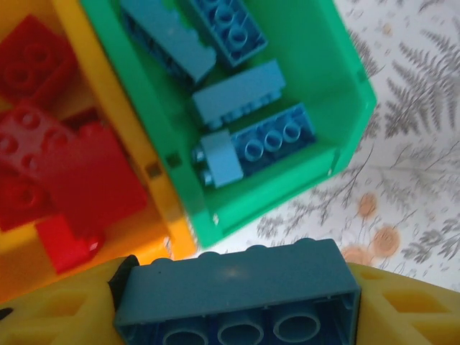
[request] Flicking between left and right images of a stereo camera here, which would appear to jump less: the blue brick at (228, 100) or the blue lego at (295, 294)?
[reply] The blue brick.
[request] First claim: the blue brick at (228, 100) is closer to the camera than the blue lego at (295, 294). Second claim: the blue lego at (295, 294) is closer to the camera than the blue brick at (228, 100). Which should be accepted, the second claim or the first claim?
[reply] The second claim.
